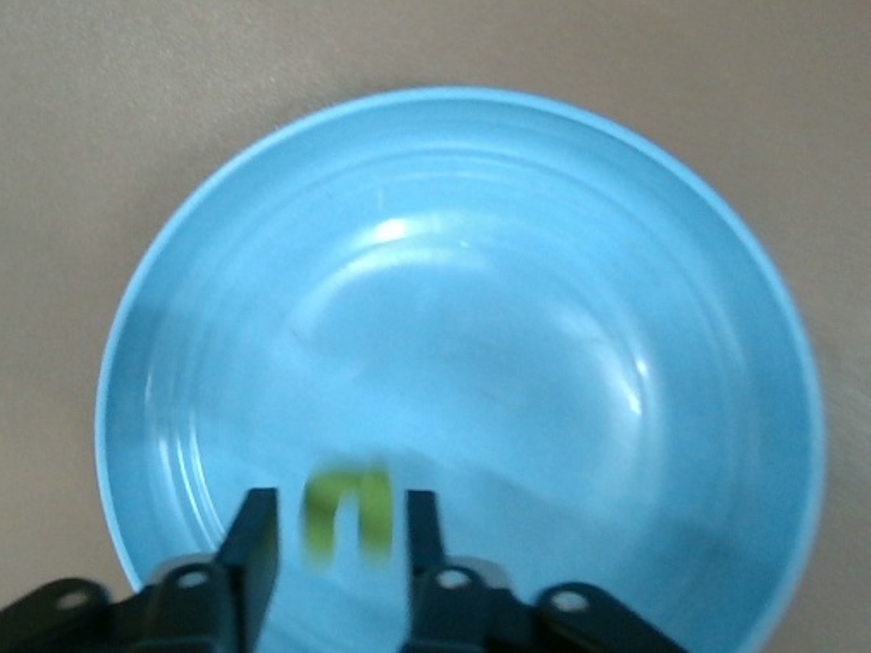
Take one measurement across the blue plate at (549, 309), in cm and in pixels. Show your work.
Real size ~ 19.6 cm
Opposite edges: (97, 419), (814, 367)
Size in pixels = sqrt((814 - 97)**2 + (419 - 367)**2) = 719 px
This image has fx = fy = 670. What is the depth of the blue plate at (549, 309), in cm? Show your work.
Distance from the camera = focal length * real size / size in pixels = 670 * 19.6 / 719 = 18.3 cm
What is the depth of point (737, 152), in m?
0.193
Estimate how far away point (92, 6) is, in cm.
20.2
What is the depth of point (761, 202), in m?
0.194
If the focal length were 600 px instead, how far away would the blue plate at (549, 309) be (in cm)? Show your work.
Distance from the camera = focal length * real size / size in pixels = 600 * 19.6 / 719 = 16.4 cm
